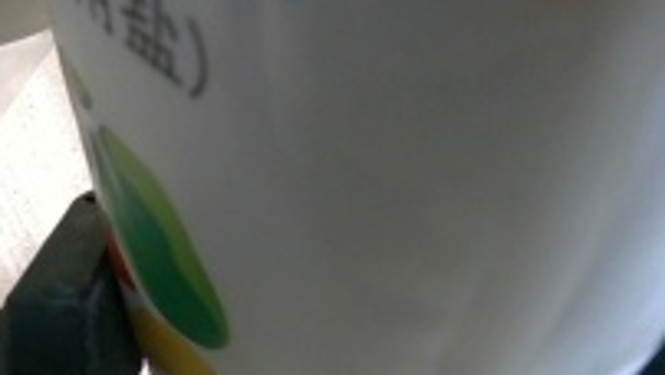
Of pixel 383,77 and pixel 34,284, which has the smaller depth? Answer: pixel 383,77
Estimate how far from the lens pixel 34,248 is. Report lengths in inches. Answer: 6.4 in
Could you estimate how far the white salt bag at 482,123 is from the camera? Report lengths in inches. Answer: 1.7 in
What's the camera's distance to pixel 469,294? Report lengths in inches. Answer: 2.1 in
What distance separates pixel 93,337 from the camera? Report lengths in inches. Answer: 2.8 in
